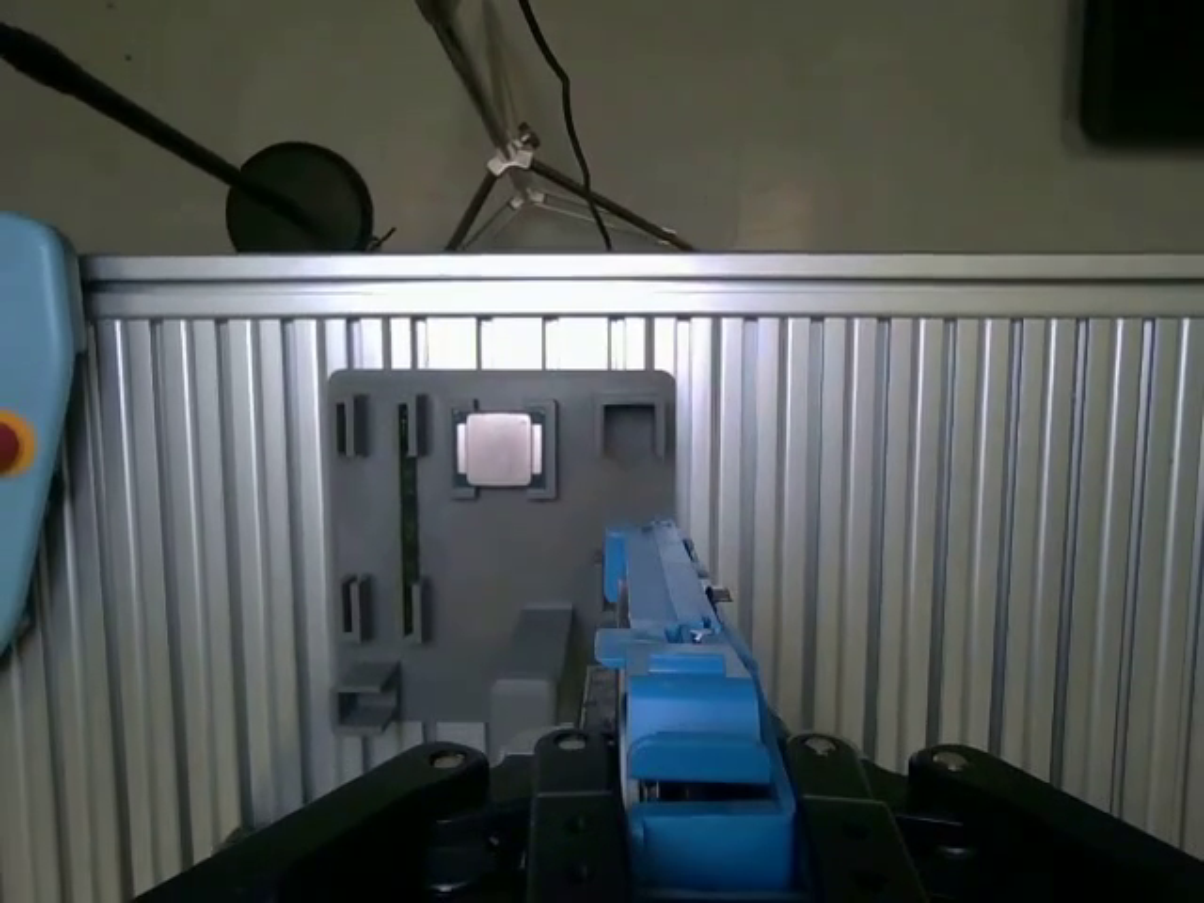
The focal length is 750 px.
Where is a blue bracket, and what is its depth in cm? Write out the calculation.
Location: (708, 781)
Opposite edges: (622, 724), (763, 699)
Size in the image = sqrt((763 - 622)^2 + (724 - 699)^2) = 143 px
Actual size: about 2.2 cm
Distance = focal length * actual size / size in the image = 750 * 2.2 / 143 = 11.5 cm
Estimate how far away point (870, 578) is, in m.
0.452
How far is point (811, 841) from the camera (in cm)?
9.1
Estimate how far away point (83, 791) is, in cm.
46.2
